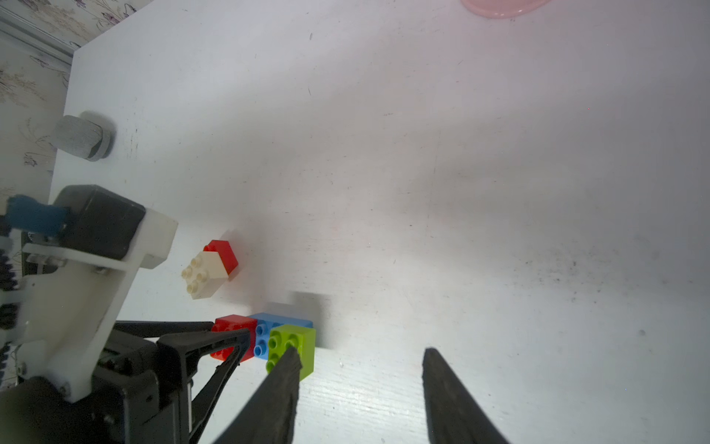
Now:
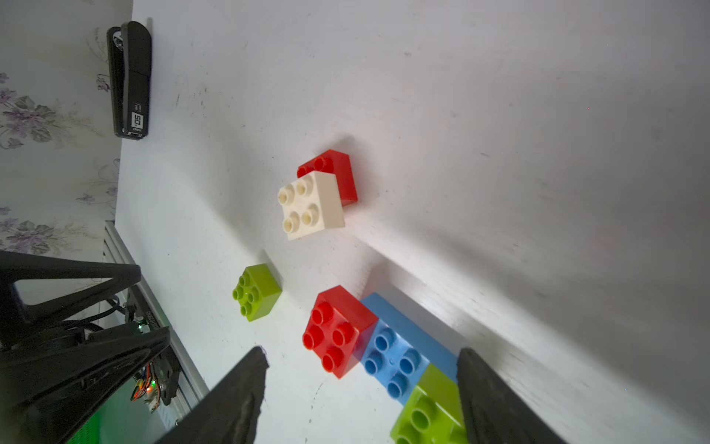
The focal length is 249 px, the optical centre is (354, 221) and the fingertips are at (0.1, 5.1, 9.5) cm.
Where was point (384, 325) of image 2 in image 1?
[260, 320]
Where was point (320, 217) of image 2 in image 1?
[204, 280]
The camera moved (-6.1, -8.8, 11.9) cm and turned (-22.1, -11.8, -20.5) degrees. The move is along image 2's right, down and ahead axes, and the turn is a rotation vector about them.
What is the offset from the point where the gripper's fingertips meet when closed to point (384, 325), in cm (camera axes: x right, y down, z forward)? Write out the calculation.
In image 1: (260, 320)
Lens distortion: small
Corrected for the turn = (260, 320) rotated by (22.1, 11.8, 20.5) degrees = (309, 192)
Shift in y = 192 - 325 = -133 px
Pixels from centre = 192 - 221 = -29 px
Depth = (focal length · move down - pixels from centre · move ahead) / shift = (249 · (-8.8) - (-29) · 11.9) / (-133) = (-2191.2 - (-345.1)) / (-133) = -1846.1 / (-133) = 13.9 cm
Right of the camera ≈ 1.7 cm
Down from the camera ≈ 5.4 cm
Offset = (right, down, depth) - fingertips = (1.7, 5.4, 13.9) - (0.1, 5.1, 9.5) = (1.6, 0.3, 4.4) cm
If I closed now, would that point be between the fingertips? no
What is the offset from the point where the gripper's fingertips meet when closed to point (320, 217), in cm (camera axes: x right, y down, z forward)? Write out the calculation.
In image 1: (204, 280)
Lens distortion: small, but non-square pixels can throw off triangulation
Depth by eye ≈ 13.6 cm
Right of the camera = (x - centre x) · depth / focal length = (320 - 354) · 13.6 / 249 = -1.9 cm
Down from the camera = (y - centre y) · depth / focal length = (217 - 221) · 13.6 / 249 = -0.2 cm
Offset = (right, down, depth) - fingertips = (-1.9, -0.2, 13.6) - (0.1, 5.1, 9.5) = (-2.0, -5.3, 4.1) cm
If I closed now, would that point be between the fingertips? no
